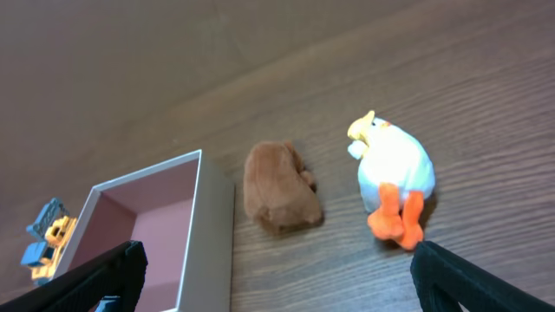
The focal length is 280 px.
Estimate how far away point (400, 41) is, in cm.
48.9
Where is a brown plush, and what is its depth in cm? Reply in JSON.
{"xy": [282, 206], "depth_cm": 30.1}
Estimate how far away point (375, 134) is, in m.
0.312
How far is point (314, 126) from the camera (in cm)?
44.1
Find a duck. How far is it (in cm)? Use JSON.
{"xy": [395, 167], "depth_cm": 26.8}
